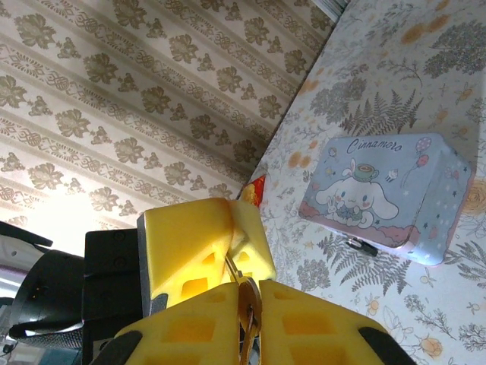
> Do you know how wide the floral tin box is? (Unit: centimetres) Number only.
12.8
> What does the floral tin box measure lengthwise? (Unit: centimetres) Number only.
18.1
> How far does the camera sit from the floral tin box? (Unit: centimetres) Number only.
31.9
